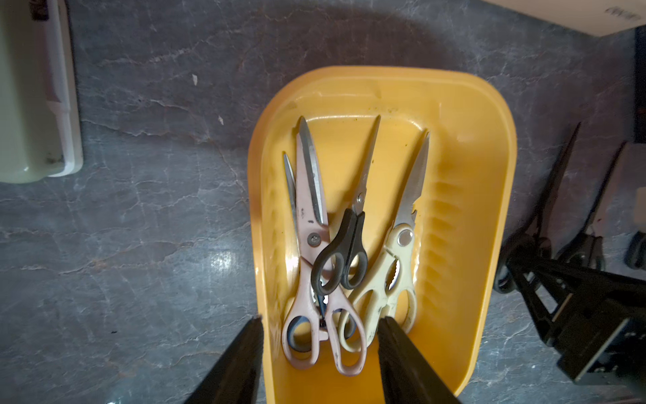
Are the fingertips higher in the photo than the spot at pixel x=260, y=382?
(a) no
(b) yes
(b) yes
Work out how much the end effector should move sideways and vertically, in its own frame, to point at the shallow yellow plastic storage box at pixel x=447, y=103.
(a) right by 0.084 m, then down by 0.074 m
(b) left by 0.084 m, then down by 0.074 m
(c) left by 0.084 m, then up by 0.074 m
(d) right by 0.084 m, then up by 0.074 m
(d) right by 0.084 m, then up by 0.074 m
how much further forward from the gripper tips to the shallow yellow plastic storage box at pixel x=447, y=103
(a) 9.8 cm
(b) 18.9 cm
(a) 9.8 cm
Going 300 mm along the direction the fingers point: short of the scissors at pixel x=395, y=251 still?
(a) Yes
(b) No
(b) No
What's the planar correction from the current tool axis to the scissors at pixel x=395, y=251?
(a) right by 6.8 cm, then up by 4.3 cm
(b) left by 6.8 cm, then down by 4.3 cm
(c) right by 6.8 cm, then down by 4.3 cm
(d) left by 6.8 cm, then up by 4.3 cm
(c) right by 6.8 cm, then down by 4.3 cm
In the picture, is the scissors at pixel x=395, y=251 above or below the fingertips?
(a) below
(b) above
(b) above
